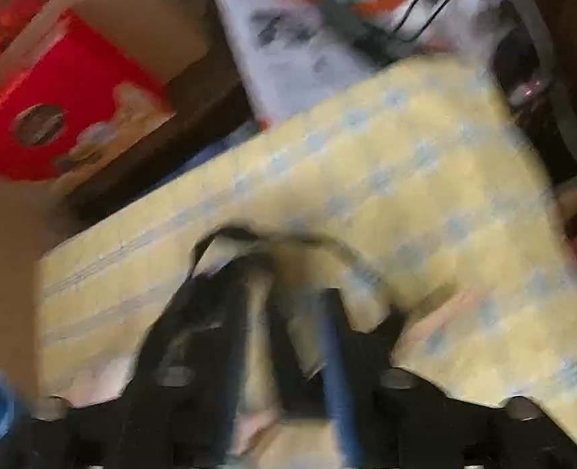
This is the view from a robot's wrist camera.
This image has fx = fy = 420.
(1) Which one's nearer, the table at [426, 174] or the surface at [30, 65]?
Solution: The table at [426, 174].
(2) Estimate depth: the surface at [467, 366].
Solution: Roughly 17.7 centimeters.
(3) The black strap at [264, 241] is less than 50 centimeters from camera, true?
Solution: Yep.
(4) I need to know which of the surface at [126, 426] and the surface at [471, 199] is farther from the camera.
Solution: The surface at [471, 199].
